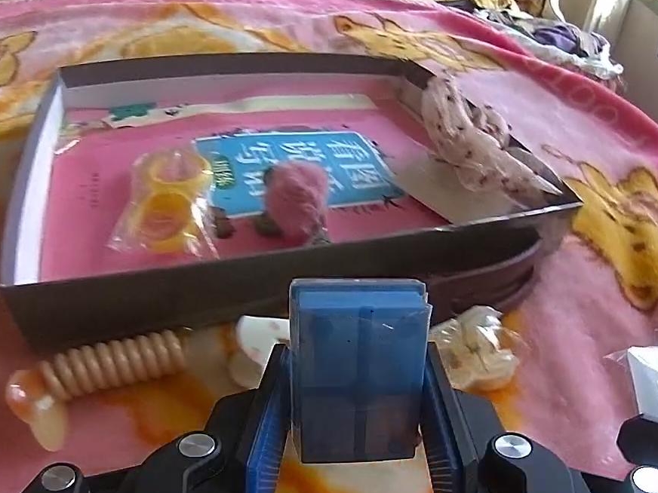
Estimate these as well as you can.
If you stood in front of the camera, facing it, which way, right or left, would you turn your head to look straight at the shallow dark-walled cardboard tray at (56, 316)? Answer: Right.
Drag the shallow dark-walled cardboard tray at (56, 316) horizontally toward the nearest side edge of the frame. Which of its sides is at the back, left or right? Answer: Right.
